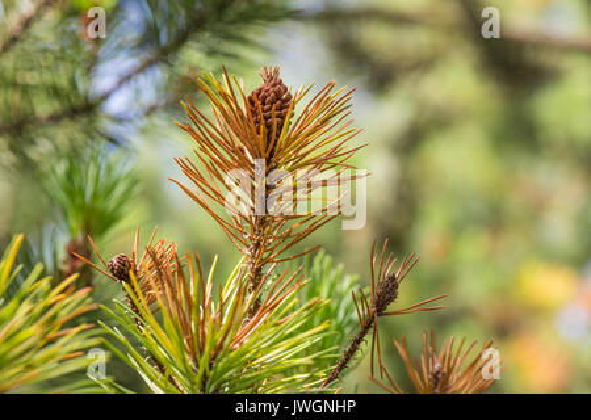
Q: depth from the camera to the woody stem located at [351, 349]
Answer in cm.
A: 27.1
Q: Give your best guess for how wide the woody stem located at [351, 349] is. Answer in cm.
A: 0.4
